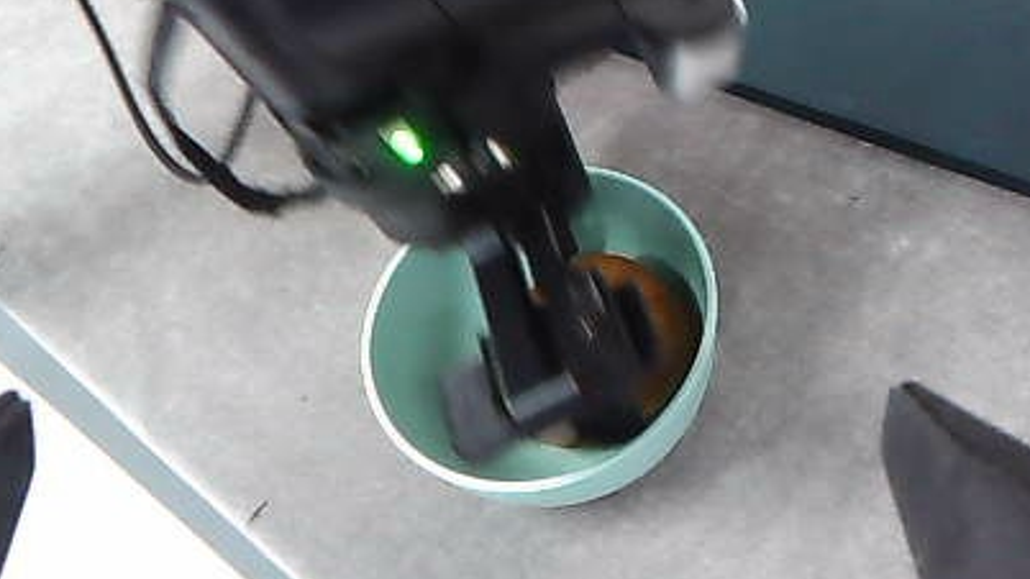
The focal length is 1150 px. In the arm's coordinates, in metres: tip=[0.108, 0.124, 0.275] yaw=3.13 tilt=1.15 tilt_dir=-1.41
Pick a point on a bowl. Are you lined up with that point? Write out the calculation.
Bowl: at (664, 424)
Going straight down, the gripper lands: below the image
Gap right in the image ≈ -0.015 m
Gap up in the image ≈ 0.111 m
Image right, in the arm's axes = (cos(yaw), sin(yaw)) = (cos(3.13), sin(3.13)) = (-1.000, 0.012)
Image up, in the arm's axes = (-sin(yaw), cos(yaw)) = (-0.012, -1.000)
Move = gap right × image right + gap up × image up = -0.015 × (-1.000, 0.012) + 0.111 × (-0.012, -1.000) = (0.014, -0.111) m
Goal = tip + move = (0.108, 0.124) + (0.014, -0.111) = (0.122, 0.013) m
Length of the move = √(0.014² + (-0.111)²) = 0.112 m
Lined up (within 0.02 m)? 0.112 ≥ 0.02, so no
